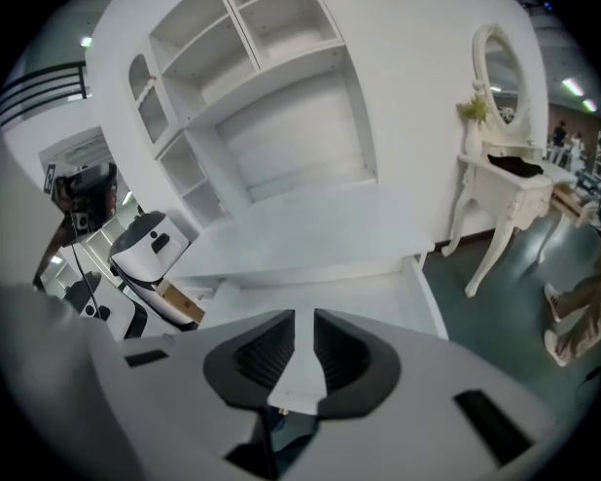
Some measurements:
distance camera the drawer seen at x=382, y=288
Answer:
34.5 cm
How far does the camera sit from the point at x=188, y=290?
Answer:
57.4 cm
Need depth of the point at x=333, y=200 from the camera.
Answer:
52.0 cm
How far away does the point at x=294, y=257 sit from the point where this was shot?
Answer:
35.7 cm
Estimate how far from the lens the point at x=330, y=265 is.
Answer:
30.5 cm
